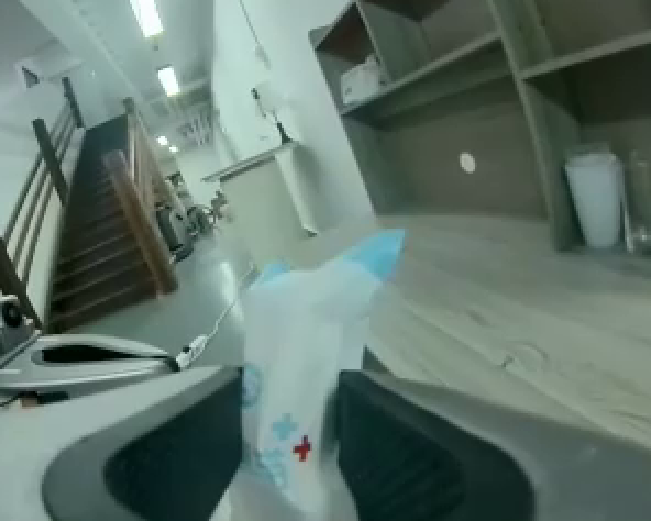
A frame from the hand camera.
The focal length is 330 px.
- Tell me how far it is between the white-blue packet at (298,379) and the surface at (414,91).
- 84.6 centimetres
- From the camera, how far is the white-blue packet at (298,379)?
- 10.1 centimetres
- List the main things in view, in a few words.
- Gripper jaws, packet, shelves, wooden surface, staircase, ceiling lights
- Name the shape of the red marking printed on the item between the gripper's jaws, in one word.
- Cross
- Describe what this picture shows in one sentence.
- A gripper holds a white and blue packet near a wooden surface with shelves, with a staircase and a lit indoor space in the background.
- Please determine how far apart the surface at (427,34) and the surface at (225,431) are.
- 81.6 centimetres
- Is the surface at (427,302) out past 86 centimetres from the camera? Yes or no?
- no
